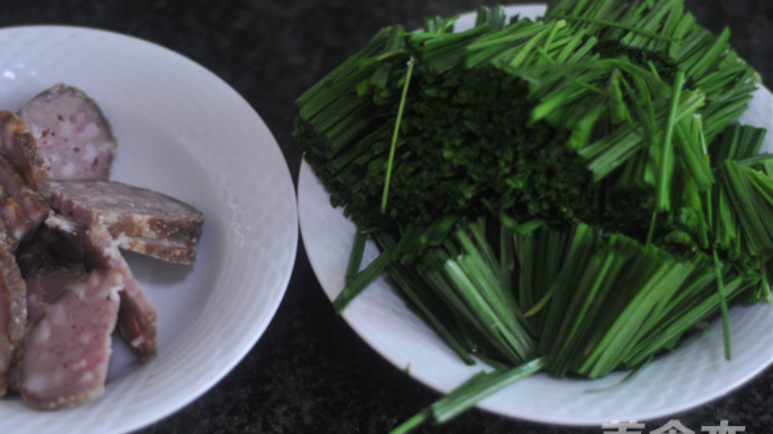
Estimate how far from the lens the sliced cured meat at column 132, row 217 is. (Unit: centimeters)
Seen from the camera, the sliced cured meat at column 132, row 217 lies at a depth of 55.0 cm.
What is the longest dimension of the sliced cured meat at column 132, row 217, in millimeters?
The real-world length of the sliced cured meat at column 132, row 217 comes to approximately 68 mm.
